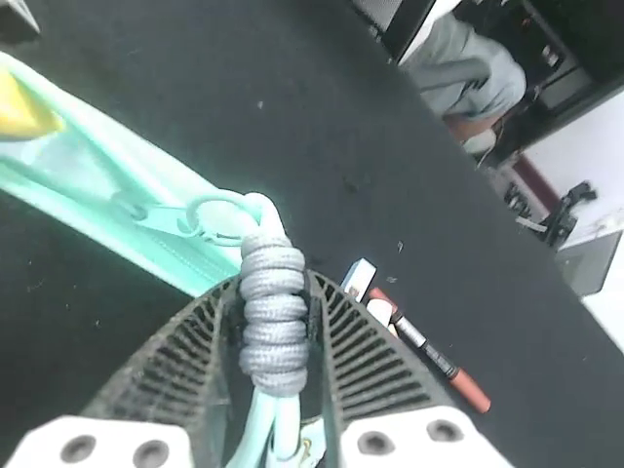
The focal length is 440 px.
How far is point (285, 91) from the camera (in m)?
0.41
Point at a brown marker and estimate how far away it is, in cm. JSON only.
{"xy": [455, 374], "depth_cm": 36.9}
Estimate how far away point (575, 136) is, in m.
1.62
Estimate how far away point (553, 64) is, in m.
1.52
